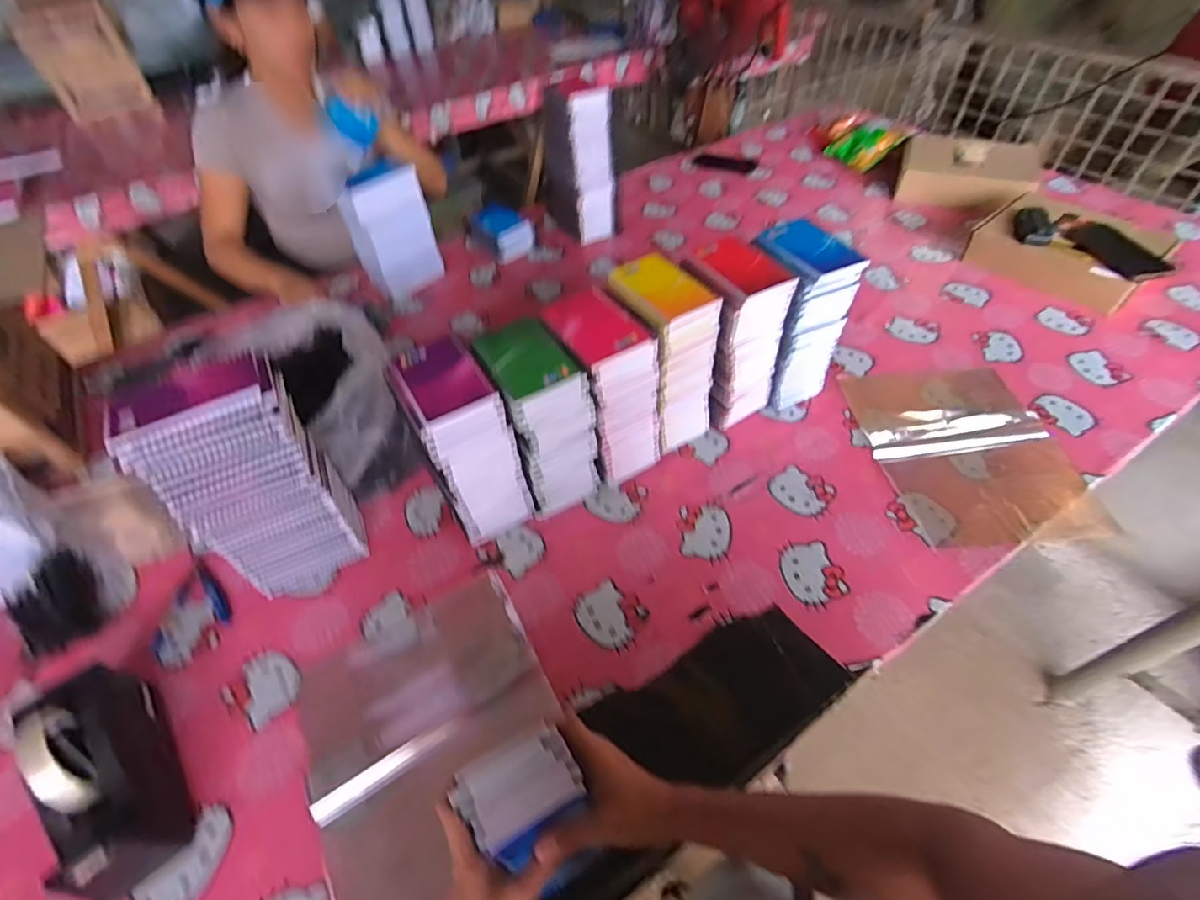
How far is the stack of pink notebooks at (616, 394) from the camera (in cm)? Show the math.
Endpoints: (582, 291), (652, 466)
Actual span ≈ 25.5 cm
Apparent span = √((652 − 582)² + (466 − 291)²) = 188 px
Focal length ≈ 530 px
Depth = focal length × actual span / apparent span = 530 × 25.5 / 188 = 71.9 cm
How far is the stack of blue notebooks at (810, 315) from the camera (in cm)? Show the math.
Endpoints: (795, 219), (811, 399)
Actual span ≈ 26.9 cm
Apparent span = √((811 − 795)² + (399 − 219)²) = 181 px
Depth = focal length × actual span / apparent span = 530 × 26.9 / 181 = 78.8 cm
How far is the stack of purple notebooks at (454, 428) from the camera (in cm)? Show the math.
Endpoints: (424, 345), (512, 528)
Actual span ≈ 25.5 cm
Apparent span = √((512 − 424)² + (528 − 345)²) = 203 px
Depth = focal length × actual span / apparent span = 530 × 25.5 / 203 = 66.6 cm
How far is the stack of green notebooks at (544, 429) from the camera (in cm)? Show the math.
Endpoints: (512, 322), (585, 498)
Actual span ≈ 24.6 cm
Apparent span = √((585 − 512)² + (498 − 322)²) = 191 px
Depth = focal length × actual span / apparent span = 530 × 24.6 / 191 = 68.3 cm
